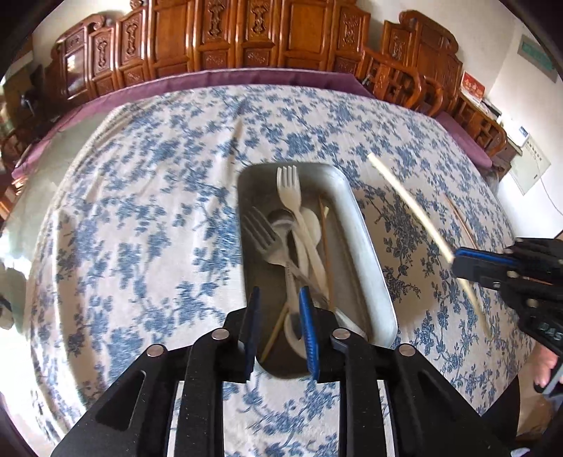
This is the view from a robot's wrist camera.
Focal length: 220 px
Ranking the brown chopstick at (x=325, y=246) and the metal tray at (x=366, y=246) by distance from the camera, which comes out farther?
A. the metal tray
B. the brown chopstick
B
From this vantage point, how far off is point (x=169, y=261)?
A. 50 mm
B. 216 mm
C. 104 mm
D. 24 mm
B
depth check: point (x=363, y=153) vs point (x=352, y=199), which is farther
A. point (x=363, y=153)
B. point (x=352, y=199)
A
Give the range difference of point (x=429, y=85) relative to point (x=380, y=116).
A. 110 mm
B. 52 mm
A
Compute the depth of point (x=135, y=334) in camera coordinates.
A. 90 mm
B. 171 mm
B
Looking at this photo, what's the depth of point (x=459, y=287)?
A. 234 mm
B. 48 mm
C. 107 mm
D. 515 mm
A
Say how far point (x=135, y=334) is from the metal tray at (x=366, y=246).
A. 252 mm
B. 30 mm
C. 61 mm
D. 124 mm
A
